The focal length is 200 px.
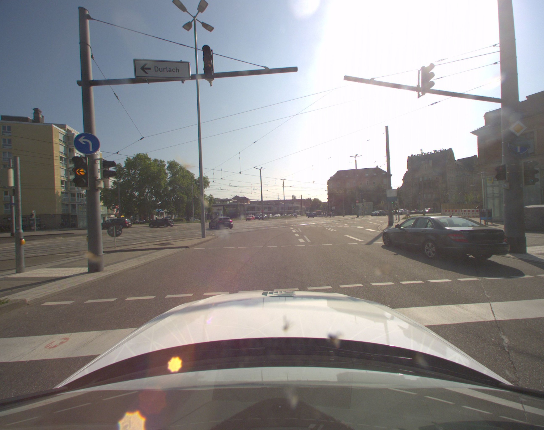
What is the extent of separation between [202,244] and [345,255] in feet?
24.5

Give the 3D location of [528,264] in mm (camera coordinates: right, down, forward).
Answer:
(7148, 1420, 5754)

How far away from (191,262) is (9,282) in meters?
4.20

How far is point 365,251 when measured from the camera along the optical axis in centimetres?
816

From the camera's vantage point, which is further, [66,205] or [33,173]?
[66,205]

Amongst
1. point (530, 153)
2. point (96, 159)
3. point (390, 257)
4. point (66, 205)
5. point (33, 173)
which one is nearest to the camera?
point (96, 159)

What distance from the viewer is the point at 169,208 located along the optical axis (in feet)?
173

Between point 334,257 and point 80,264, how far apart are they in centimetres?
872

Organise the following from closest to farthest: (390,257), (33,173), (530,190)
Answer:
(390,257) → (530,190) → (33,173)

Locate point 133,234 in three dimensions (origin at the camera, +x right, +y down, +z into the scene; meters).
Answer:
(-13.81, 2.01, 19.80)

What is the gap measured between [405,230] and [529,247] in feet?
15.1

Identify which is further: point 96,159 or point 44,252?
point 44,252

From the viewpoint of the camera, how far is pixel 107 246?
11.2m

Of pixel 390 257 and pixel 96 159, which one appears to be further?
pixel 390 257

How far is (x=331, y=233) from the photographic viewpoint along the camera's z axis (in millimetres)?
15604

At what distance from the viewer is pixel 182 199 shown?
202 feet

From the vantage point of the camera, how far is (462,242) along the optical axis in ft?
18.6

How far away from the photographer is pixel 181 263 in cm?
667

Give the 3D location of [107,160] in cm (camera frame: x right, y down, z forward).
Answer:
(-485, -151, 584)

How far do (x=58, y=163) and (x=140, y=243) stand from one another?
54.8 metres

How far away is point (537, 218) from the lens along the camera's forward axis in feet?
37.6

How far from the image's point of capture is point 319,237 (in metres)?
13.0

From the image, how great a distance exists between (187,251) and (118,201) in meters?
54.2
